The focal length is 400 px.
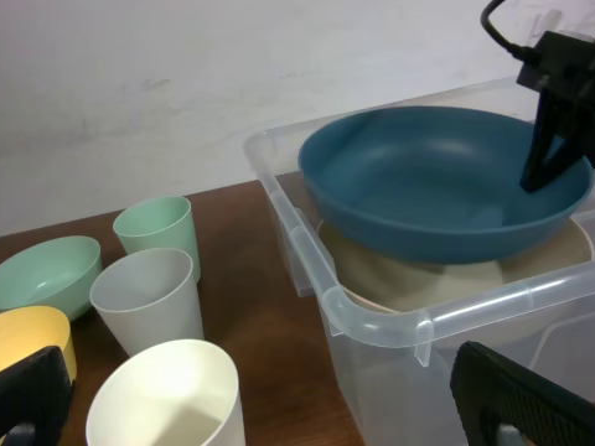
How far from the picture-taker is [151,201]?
40.5cm

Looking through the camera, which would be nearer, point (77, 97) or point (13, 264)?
point (13, 264)

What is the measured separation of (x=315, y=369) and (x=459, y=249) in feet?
0.483

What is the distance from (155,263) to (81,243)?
169 mm

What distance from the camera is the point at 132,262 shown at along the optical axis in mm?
313

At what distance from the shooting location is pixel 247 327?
0.354 meters

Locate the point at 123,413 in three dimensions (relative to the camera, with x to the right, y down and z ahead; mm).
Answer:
(-99, 109, 221)

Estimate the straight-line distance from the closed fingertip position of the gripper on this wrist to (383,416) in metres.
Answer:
0.147

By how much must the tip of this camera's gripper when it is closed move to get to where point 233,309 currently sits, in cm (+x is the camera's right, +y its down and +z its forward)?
(-5.2, 4.8, 28.3)

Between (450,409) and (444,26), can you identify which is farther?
(444,26)

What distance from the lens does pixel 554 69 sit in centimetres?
27.1

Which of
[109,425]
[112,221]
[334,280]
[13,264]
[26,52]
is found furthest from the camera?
[112,221]

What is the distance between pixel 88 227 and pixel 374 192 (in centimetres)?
43.0

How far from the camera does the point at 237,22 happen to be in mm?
531

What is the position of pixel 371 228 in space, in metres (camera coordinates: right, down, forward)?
(0.043, 0.003, 0.241)

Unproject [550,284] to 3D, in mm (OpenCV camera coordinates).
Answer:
(103, 25, 171)

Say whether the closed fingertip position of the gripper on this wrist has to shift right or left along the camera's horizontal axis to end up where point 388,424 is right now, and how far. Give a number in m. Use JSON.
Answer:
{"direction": "right", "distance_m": 0.057}

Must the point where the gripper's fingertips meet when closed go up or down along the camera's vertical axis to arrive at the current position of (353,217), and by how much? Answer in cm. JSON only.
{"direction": "up", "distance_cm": 3.7}

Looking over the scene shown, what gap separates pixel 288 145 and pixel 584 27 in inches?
22.47

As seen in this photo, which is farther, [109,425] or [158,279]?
[158,279]

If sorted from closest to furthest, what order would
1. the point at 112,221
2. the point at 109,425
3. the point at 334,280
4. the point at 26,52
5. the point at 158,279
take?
the point at 334,280, the point at 109,425, the point at 158,279, the point at 26,52, the point at 112,221

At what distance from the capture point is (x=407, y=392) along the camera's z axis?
193 mm

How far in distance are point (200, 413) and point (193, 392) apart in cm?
1.5

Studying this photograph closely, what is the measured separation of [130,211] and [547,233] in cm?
34.8

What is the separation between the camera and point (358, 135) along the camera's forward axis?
364 mm

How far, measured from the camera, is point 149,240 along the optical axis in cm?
35.3

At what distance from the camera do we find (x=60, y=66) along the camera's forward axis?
50.1cm
